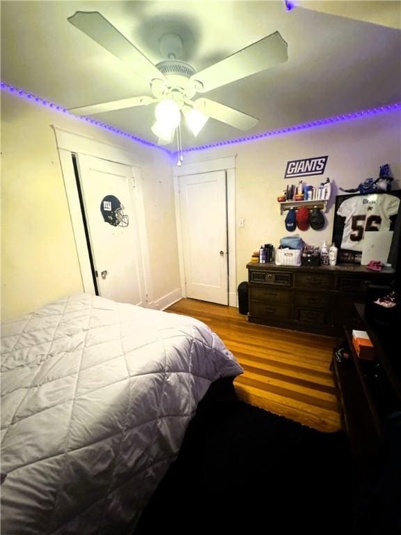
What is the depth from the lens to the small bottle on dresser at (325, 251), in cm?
259.4
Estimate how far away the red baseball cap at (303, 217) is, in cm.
271.7
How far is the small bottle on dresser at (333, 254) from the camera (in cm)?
252.3
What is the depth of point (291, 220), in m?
2.779
